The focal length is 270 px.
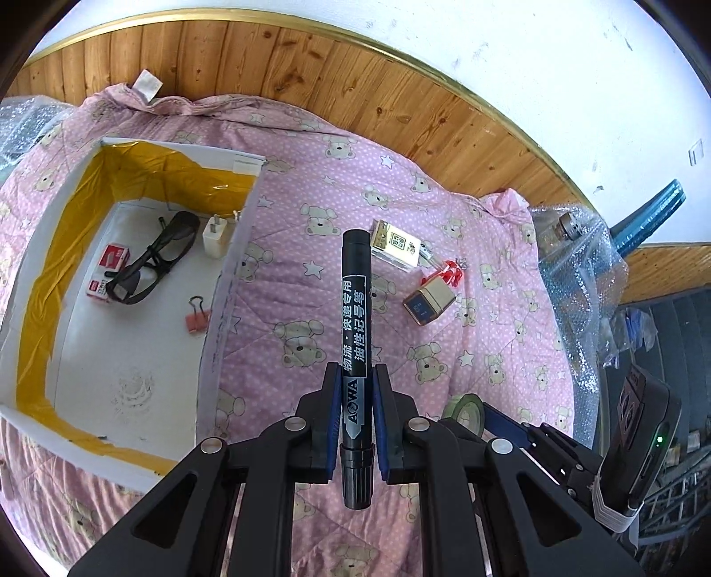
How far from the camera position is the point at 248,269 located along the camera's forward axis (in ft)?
1.041

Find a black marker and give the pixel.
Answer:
[354, 329]

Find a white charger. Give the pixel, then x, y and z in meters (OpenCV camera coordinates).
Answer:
(216, 233), at (-0.157, -0.075, 0.273)

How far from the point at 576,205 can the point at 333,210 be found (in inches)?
25.73

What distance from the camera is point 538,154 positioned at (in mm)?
431

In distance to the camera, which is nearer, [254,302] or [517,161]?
[254,302]

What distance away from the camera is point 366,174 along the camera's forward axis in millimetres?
454

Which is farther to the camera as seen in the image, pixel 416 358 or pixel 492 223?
pixel 492 223

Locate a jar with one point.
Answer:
(569, 226)

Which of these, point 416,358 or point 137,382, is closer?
point 137,382

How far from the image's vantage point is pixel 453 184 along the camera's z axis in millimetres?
558

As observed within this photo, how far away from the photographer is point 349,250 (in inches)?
4.97

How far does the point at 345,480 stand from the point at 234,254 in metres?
0.189

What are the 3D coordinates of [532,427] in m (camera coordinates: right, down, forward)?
(0.141, 0.101, 0.166)

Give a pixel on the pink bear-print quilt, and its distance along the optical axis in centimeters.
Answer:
(320, 213), 39.5 centimeters

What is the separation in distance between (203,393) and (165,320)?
15.1 cm

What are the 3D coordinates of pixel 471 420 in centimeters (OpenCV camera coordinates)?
(9.1, 9.4, 18.4)

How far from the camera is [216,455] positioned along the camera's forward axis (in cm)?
6.2

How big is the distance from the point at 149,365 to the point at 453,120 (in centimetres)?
60.3

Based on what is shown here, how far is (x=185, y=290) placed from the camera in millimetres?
273

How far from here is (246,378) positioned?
0.877 ft

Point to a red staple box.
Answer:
[113,257]

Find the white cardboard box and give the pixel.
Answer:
[225,284]
